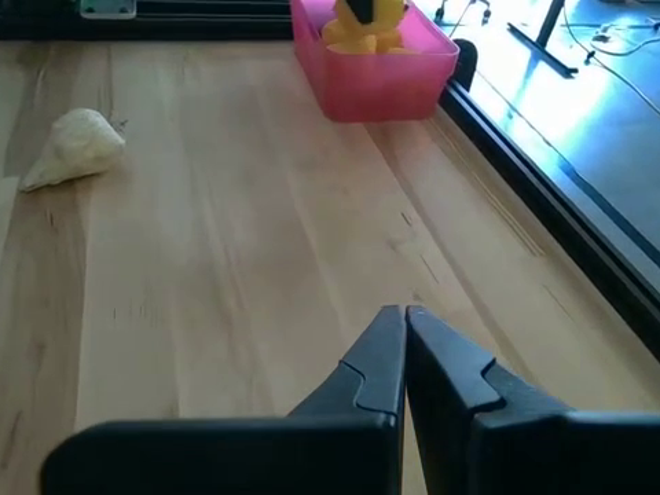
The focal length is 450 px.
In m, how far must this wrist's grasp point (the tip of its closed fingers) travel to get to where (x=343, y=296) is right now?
0.17

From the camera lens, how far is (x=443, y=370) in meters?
0.07

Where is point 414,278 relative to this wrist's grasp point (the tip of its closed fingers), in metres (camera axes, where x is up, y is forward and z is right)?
(-0.001, 0.183, 0.036)

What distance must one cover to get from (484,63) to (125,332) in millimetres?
2963

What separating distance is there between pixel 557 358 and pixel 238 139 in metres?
0.29

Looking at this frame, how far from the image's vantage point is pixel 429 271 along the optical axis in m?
0.29

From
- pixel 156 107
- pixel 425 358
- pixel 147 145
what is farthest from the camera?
pixel 156 107

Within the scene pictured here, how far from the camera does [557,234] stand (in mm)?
326

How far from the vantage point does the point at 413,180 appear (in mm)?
363

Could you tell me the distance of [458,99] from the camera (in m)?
0.43

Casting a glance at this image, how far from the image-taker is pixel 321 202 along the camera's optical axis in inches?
13.15

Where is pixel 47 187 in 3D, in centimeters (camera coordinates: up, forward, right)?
(4.1, 32.1, -19.2)

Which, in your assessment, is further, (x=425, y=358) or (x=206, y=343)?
(x=206, y=343)

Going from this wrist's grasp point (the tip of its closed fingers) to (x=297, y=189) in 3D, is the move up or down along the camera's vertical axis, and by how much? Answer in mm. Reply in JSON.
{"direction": "up", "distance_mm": 63}

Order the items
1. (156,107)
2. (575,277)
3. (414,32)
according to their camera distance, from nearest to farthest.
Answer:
(575,277)
(156,107)
(414,32)

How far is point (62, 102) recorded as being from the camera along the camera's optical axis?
1.295 ft

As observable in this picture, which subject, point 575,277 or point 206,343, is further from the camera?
point 575,277

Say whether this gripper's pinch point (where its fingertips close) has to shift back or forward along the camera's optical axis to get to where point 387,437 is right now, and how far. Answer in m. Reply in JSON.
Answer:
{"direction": "back", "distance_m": 0.073}

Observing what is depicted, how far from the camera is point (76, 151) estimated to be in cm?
32.0

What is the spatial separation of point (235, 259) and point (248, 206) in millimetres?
50

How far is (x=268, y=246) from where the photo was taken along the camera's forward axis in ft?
0.98

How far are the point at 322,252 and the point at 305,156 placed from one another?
10.9cm

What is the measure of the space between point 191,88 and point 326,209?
0.20 meters

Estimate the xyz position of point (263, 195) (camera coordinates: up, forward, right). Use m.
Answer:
(0.038, 0.335, -0.048)

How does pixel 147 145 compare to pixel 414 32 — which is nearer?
pixel 147 145

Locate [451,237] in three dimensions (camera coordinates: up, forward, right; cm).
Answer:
(0.8, 32.1, 8.9)

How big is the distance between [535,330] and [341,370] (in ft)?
0.78
